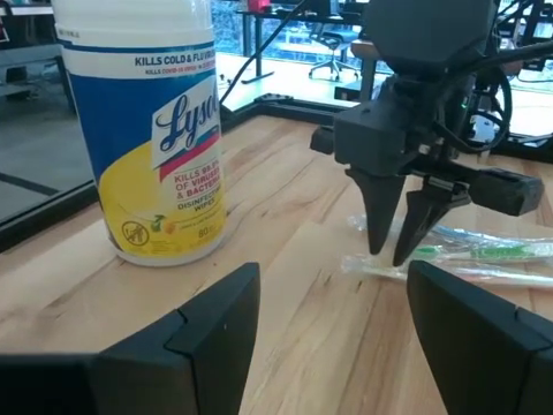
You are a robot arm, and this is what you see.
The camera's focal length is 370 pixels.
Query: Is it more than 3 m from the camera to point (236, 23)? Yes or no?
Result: yes
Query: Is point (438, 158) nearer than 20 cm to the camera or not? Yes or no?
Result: no
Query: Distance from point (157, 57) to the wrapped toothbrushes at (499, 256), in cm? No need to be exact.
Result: roughly 34 cm
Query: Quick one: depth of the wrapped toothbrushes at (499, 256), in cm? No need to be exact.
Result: roughly 35 cm
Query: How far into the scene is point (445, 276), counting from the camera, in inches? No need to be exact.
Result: roughly 4 in
